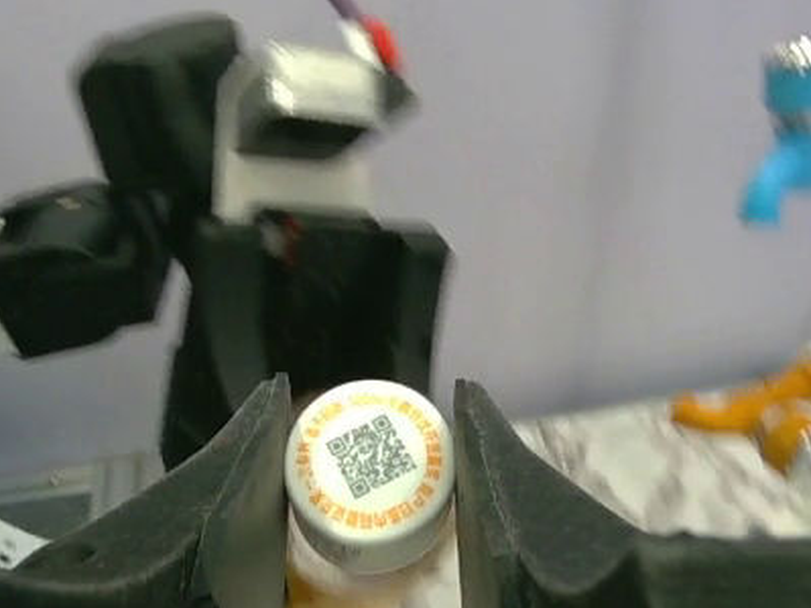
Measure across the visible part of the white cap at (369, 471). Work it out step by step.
True span ≈ 3.3 cm
Edges: (369, 381), (369, 574)
Span in the image = 574 − 381 = 193 px
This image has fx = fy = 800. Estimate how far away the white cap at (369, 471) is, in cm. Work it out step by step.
Depth = focal length × true span ÷ span in the image = 800 × 3.3 ÷ 193 = 13.7 cm
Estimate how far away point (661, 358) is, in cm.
93.5
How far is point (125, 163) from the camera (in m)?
0.337
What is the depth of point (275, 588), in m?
0.103
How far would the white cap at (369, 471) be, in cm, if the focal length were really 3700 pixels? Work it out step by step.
Depth = focal length × true span ÷ span in the image = 3700 × 3.3 ÷ 193 = 63.3 cm
